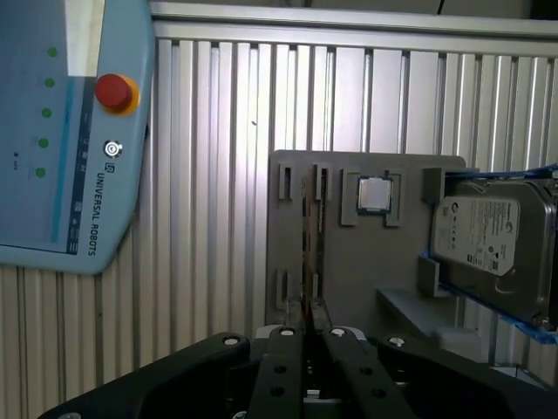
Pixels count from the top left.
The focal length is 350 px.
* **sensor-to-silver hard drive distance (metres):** 0.26
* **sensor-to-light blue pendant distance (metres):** 0.32
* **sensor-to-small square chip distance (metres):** 0.35
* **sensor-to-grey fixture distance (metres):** 0.36
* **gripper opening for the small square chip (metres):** 0.03
